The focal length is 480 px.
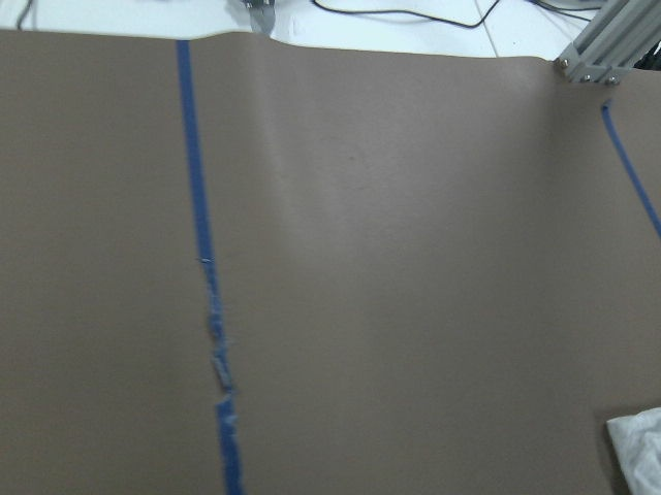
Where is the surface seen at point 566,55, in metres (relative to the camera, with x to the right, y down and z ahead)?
(0.234, -0.195, 0.477)

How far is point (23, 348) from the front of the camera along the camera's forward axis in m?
0.28

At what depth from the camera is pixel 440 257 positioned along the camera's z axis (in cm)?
36.6

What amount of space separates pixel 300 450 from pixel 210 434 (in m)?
0.05

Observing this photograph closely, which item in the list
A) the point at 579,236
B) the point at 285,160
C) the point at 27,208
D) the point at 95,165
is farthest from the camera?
the point at 579,236

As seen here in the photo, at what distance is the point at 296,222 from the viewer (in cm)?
35.0

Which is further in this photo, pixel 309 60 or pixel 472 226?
pixel 309 60

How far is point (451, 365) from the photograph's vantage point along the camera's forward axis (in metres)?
0.33

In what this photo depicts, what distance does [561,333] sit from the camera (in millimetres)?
362

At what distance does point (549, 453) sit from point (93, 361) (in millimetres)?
297

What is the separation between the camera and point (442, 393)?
0.32 m

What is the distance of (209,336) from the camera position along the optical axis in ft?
0.99

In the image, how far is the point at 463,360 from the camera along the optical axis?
335 millimetres

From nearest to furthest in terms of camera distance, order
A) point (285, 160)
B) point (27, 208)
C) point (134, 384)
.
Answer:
point (134, 384) → point (27, 208) → point (285, 160)

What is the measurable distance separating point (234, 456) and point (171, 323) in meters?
0.09

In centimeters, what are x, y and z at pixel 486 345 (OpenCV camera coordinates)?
(11.2, 6.9, 34.4)

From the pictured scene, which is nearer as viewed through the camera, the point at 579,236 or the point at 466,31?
the point at 579,236

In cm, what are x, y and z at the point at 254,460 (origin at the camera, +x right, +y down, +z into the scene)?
(-4.4, 12.2, 27.9)

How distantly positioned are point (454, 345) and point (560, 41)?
1.847 feet

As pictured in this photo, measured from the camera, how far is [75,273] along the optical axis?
0.979ft

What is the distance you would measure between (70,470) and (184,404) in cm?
6.5

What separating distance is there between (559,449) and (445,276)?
0.14 meters
